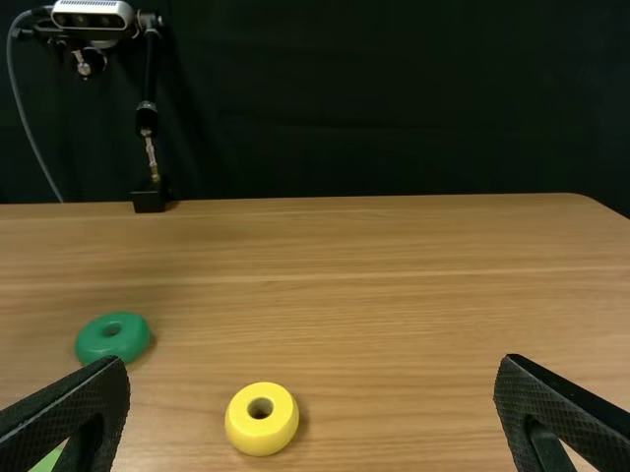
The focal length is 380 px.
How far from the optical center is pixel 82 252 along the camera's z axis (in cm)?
48.2

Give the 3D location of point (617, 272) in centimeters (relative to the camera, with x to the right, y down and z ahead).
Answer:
(34.9, 4.0, 42.6)

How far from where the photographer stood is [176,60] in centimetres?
65.1

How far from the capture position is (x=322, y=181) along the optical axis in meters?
0.740

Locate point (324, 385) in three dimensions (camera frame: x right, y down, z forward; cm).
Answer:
(1.2, 11.5, 29.5)

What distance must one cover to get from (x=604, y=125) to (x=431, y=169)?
1.027ft

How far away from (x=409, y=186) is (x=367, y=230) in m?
0.260

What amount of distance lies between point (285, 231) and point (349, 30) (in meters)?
0.361

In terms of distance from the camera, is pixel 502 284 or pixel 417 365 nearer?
pixel 417 365

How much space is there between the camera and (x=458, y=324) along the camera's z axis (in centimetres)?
35.6

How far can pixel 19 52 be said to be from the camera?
0.613m

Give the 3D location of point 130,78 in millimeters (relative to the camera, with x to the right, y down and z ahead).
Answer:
(-295, -265, 627)

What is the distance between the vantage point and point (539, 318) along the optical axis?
360 mm

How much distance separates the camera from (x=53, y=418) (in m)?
0.070

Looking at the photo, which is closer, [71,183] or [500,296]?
[500,296]

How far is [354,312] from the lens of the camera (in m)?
0.372

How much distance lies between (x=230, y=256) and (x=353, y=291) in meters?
0.161

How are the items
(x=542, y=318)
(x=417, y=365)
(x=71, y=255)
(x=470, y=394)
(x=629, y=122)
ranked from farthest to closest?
(x=629, y=122) → (x=71, y=255) → (x=542, y=318) → (x=417, y=365) → (x=470, y=394)

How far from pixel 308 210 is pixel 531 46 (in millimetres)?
465

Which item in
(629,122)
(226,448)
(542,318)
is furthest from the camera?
(629,122)

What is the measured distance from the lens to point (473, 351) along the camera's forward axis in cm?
32.5

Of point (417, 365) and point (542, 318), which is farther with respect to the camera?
point (542, 318)

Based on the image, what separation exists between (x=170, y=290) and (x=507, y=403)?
37.3 cm
